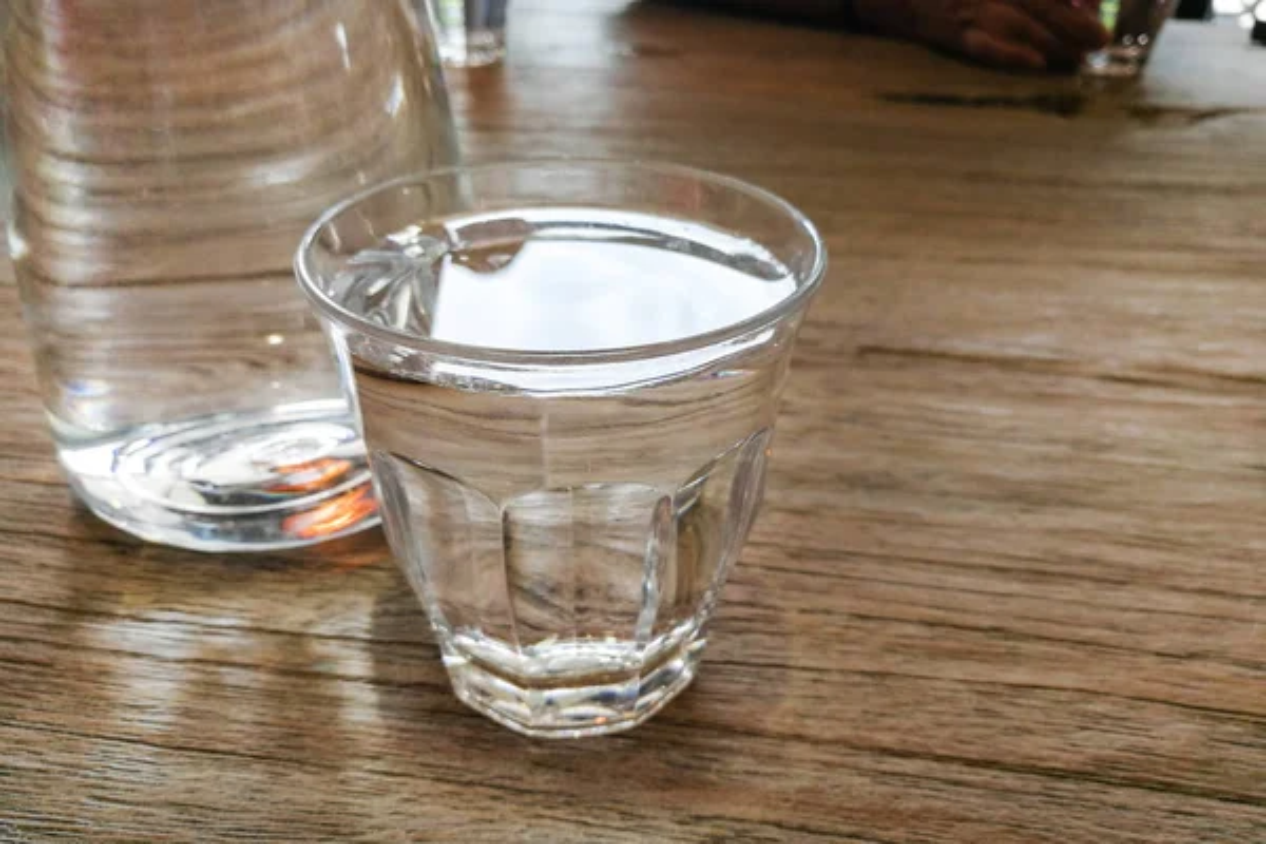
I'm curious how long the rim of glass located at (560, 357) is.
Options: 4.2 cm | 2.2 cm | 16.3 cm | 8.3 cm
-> 8.3 cm
